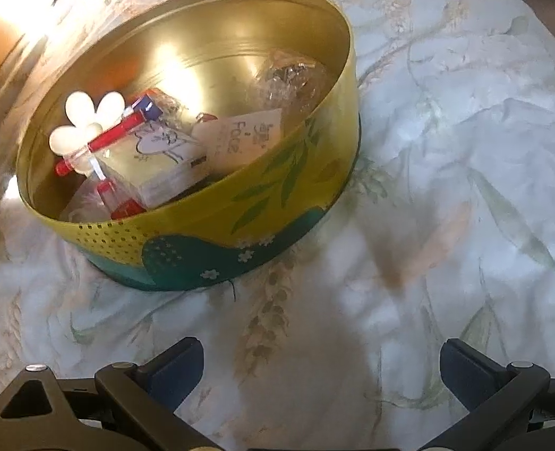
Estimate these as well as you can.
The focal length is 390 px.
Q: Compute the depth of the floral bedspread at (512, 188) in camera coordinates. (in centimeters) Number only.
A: 23.4
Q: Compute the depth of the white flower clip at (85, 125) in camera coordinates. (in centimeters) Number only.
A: 30.6
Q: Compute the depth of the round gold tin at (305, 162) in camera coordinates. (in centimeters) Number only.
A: 21.7
